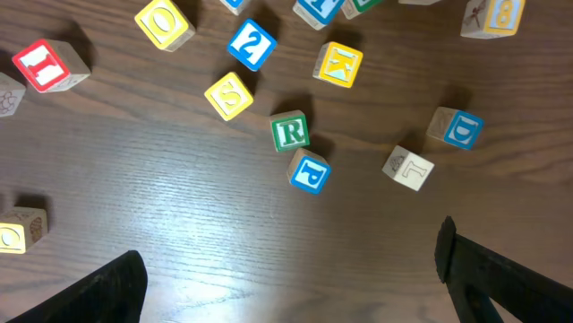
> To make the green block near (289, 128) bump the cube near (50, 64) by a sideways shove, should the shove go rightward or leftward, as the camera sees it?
Leftward.
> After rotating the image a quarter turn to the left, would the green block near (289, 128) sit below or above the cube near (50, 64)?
Above.
